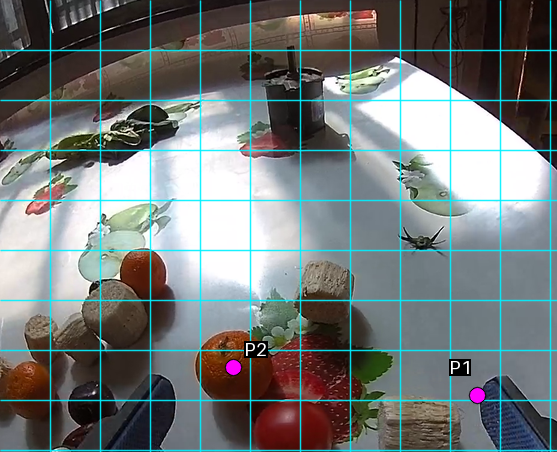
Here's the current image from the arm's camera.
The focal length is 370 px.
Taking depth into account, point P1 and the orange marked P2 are 0.115 meters apart.
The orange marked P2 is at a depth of 0.149 meters.
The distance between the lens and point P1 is 0.141 meters.
